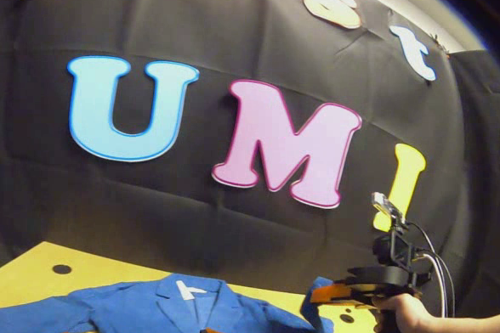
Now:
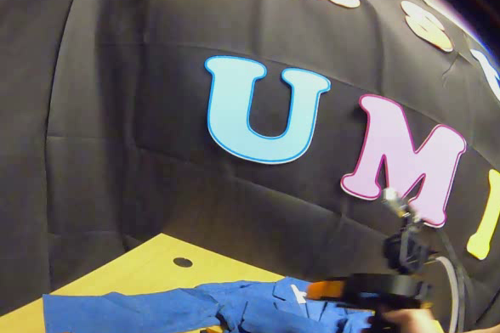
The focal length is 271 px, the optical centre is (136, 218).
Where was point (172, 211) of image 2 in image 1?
[51, 219]
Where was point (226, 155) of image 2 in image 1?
[91, 157]
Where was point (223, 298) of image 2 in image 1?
[97, 303]
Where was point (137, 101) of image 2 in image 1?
[5, 110]
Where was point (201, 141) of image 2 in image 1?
[67, 145]
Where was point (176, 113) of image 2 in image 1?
[41, 119]
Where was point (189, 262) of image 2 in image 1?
[68, 269]
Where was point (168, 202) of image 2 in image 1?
[46, 209]
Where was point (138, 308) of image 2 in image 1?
[8, 320]
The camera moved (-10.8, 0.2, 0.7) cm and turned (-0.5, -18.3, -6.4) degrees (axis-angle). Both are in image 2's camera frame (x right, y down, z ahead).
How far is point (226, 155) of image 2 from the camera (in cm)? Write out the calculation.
In image 1: (91, 157)
Lens distortion: too large to triangulate
Depth ≈ 63.9 cm
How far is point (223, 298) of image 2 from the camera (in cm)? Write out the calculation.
In image 1: (97, 303)
Lens distortion: too large to triangulate
Depth ≈ 49.6 cm
